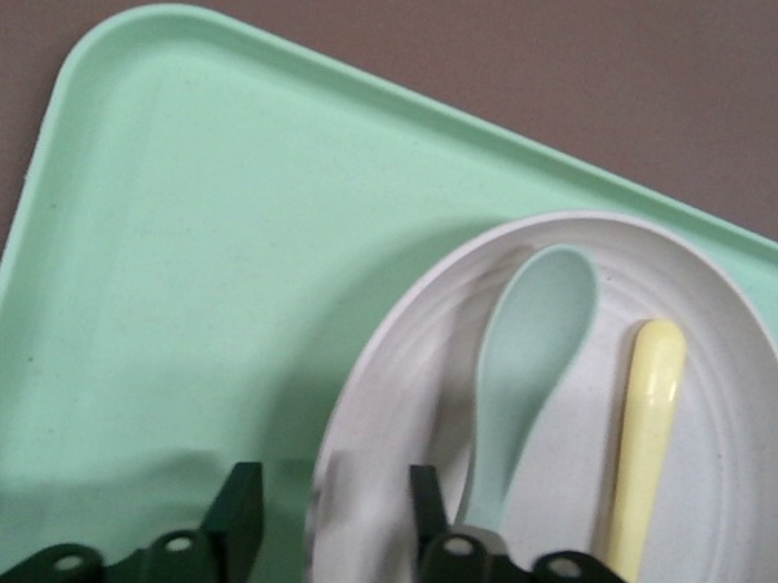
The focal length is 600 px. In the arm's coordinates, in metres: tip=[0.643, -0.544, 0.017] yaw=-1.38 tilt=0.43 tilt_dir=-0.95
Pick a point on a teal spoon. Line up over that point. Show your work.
Teal spoon: at (544, 312)
Where the gripper would land: (334, 521)
Error right in the picture ≈ 0.066 m
Error up in the picture ≈ 0.057 m
Picture right, in the arm's axes = (cos(yaw), sin(yaw)) = (cos(-1.38), sin(-1.38)) = (0.190, -0.982)
Picture up, in the arm's axes = (-sin(yaw), cos(yaw)) = (0.982, 0.190)
Move = error right × picture right + error up × picture up = 0.066 × (0.190, -0.982) + 0.057 × (0.982, 0.190) = (0.069, -0.054) m
Target = tip + move = (0.643, -0.544) + (0.069, -0.054) = (0.712, -0.598) m
Length of the move = √(0.069² + (-0.054)²) = 0.088 m
Already lined up (within 0.02 m)? 0.088 ≥ 0.02, so no
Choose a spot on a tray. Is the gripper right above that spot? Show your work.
Tray: at (238, 196)
Where the gripper would land: (334, 521)
Error right in the picture ≈ -0.024 m
Error up in the picture ≈ 0.092 m
Picture right, in the arm's axes = (cos(yaw), sin(yaw)) = (cos(-1.38), sin(-1.38)) = (0.190, -0.982)
Picture up, in the arm's axes = (-sin(yaw), cos(yaw)) = (0.982, 0.190)
Move = error right × picture right + error up × picture up = -0.024 × (0.190, -0.982) + 0.092 × (0.982, 0.190) = (0.086, 0.041) m
Target = tip + move = (0.643, -0.544) + (0.086, 0.041) = (0.729, -0.503) m
Length of the move = √(0.086² + 0.041²) = 0.095 m
Lined up (within 0.02 m)? 0.095 ≥ 0.02, so no
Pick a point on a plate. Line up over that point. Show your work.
Plate: at (726, 546)
Where the gripper would land: (334, 521)
Error right in the picture ≈ 0.151 m
Error up in the picture ≈ -0.029 m
Picture right, in the arm's axes = (cos(yaw), sin(yaw)) = (cos(-1.38), sin(-1.38)) = (0.190, -0.982)
Picture up, in the arm's axes = (-sin(yaw), cos(yaw)) = (0.982, 0.190)
Move = error right × picture right + error up × picture up = 0.151 × (0.190, -0.982) + (-0.029) × (0.982, 0.190) = (0.000, -0.154) m
Target = tip + move = (0.643, -0.544) + (0.000, -0.154) = (0.643, -0.698) m
Length of the move = √(0.000² + (-0.154)²) = 0.154 m
Already lined up (within 0.02 m)? 0.154 ≥ 0.02, so no
